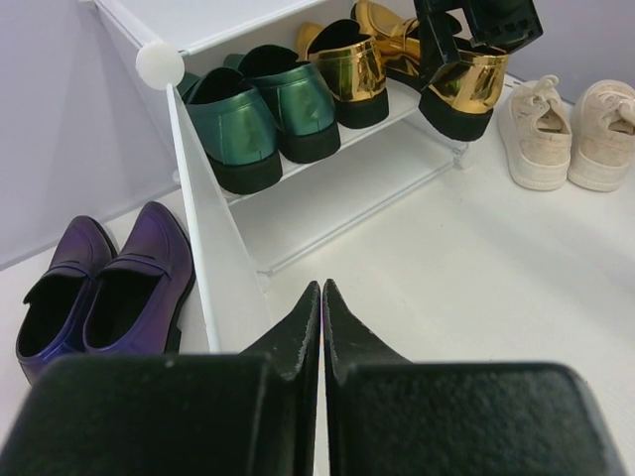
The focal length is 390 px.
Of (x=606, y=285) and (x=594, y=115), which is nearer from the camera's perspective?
(x=606, y=285)

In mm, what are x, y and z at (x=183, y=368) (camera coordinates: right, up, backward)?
(-13, -12, -35)

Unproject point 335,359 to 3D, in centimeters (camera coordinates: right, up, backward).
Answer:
(0.3, -2.4, -7.7)

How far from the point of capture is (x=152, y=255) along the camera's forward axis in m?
0.514

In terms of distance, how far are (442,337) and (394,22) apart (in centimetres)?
40.3

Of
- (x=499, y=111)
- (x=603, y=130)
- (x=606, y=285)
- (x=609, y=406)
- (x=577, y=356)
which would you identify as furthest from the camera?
(x=499, y=111)

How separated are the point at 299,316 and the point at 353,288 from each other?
0.431 metres

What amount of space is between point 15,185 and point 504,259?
727mm

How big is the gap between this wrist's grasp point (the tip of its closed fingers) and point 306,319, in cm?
4.7

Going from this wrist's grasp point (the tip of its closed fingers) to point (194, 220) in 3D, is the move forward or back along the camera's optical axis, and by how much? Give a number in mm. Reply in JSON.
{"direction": "forward", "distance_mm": 92}

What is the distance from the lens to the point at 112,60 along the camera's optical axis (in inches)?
21.84

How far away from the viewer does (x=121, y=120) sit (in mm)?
609

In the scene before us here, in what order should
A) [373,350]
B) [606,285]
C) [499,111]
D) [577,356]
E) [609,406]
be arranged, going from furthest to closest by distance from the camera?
[499,111] > [606,285] > [577,356] > [609,406] > [373,350]

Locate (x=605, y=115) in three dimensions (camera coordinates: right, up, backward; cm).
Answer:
(42.8, 18.8, -58.3)

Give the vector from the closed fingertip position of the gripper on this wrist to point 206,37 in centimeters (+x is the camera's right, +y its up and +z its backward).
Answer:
(-10.0, 19.5, -18.7)

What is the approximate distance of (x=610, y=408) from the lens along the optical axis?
0.404 meters

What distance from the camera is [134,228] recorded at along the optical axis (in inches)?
22.51

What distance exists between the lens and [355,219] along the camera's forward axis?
601 millimetres

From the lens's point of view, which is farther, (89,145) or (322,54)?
(89,145)

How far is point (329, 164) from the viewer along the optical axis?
0.685 metres

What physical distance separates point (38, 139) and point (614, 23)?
96.5cm

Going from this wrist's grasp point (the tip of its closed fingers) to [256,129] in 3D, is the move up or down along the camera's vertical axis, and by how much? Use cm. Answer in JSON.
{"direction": "up", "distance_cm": 13.5}

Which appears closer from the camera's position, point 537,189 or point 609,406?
point 609,406

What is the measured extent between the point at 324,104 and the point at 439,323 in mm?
299

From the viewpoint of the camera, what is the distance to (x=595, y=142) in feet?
1.847

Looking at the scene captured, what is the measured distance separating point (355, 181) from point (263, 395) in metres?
0.625

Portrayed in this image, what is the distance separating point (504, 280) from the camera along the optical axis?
0.512 meters
